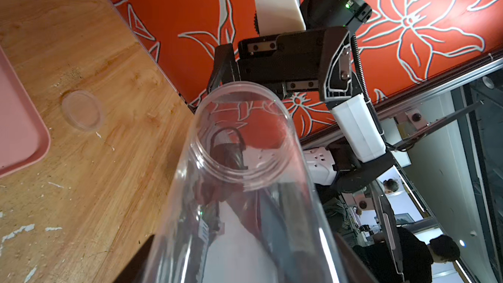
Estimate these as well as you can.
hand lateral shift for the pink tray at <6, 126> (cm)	left 29
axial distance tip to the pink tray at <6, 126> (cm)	20
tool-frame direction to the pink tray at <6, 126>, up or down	down
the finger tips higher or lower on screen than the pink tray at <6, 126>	lower
